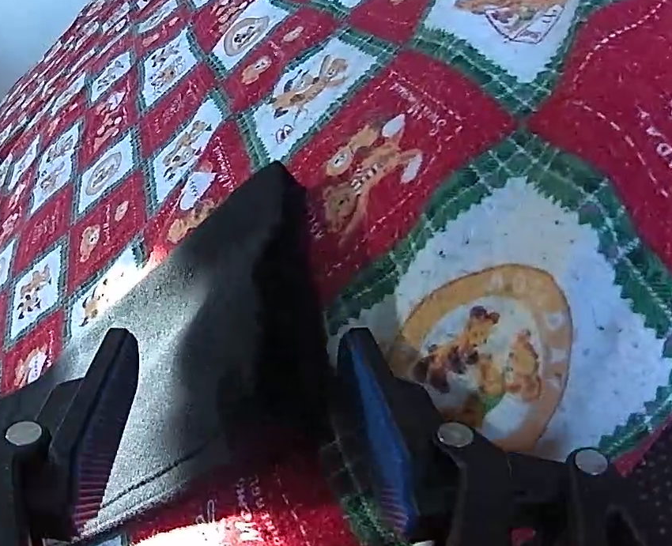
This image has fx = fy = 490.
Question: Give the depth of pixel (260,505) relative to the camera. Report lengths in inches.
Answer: 4.8 inches

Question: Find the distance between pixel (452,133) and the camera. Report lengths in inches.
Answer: 5.6 inches

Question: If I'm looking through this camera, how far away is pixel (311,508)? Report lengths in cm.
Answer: 11.5 centimeters

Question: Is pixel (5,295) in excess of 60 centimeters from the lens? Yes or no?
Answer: no

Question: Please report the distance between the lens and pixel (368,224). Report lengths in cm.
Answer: 15.1 centimeters

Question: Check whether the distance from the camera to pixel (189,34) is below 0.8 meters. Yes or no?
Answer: yes

